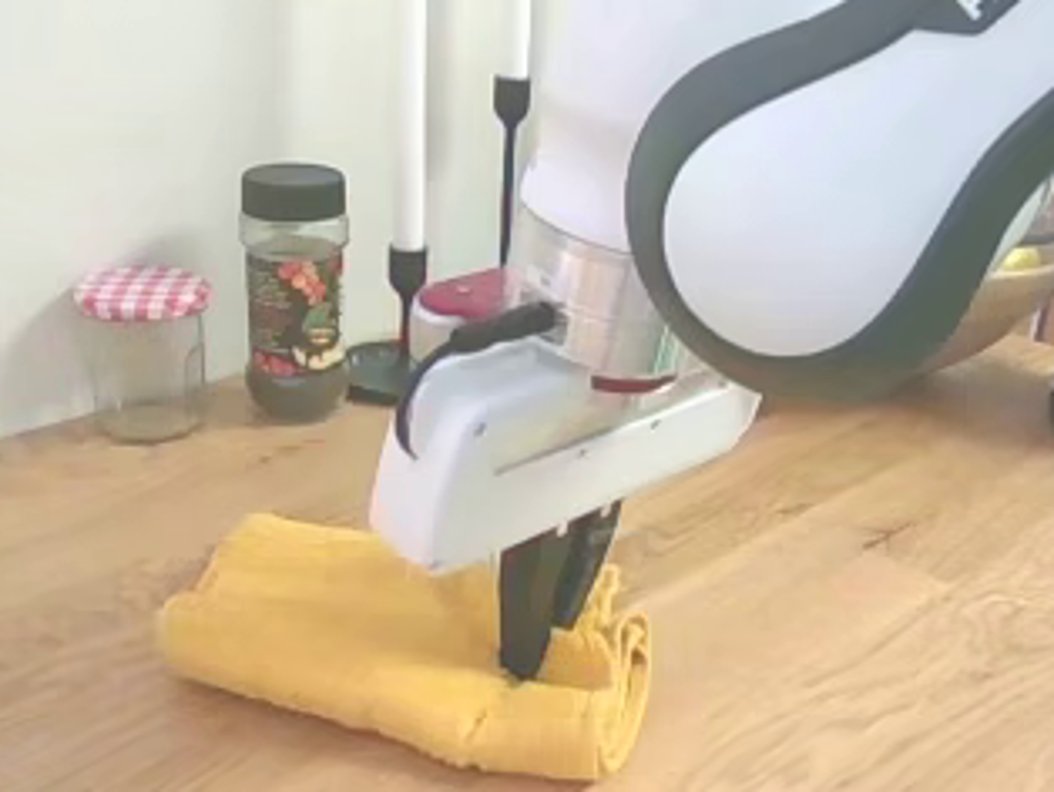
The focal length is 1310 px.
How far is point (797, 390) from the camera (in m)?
0.36
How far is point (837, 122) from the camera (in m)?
0.32
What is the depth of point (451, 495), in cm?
46.3
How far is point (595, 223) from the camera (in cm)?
45.1
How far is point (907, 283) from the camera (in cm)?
32.3
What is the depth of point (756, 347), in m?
0.34
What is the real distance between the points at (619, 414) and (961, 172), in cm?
22.5
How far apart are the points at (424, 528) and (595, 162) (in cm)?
14.1
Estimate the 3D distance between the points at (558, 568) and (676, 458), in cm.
7.0
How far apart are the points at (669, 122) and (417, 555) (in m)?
0.19
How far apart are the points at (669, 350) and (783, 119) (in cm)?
15.8
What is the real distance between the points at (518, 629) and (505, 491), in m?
0.12
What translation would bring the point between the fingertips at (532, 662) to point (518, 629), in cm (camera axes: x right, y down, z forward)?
-0.7, -1.8, -2.0
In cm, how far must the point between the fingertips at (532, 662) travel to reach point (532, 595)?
5.3
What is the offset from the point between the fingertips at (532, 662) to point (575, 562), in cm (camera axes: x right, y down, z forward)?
1.7, -5.0, -3.8
